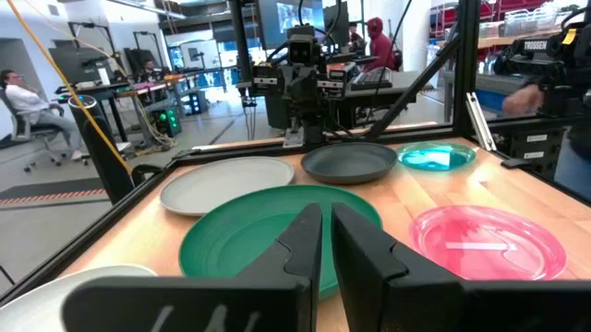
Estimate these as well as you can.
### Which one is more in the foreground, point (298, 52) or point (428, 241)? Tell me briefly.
For point (298, 52) versus point (428, 241), closer to the camera is point (428, 241).

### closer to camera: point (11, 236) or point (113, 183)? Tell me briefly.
Between point (11, 236) and point (113, 183), the one closer to the camera is point (113, 183).

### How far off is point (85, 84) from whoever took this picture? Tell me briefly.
In camera coordinates, point (85, 84) has a depth of 4.24 metres.

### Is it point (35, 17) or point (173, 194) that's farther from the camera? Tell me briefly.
From the camera's viewpoint, the farther of point (35, 17) and point (173, 194) is point (35, 17).

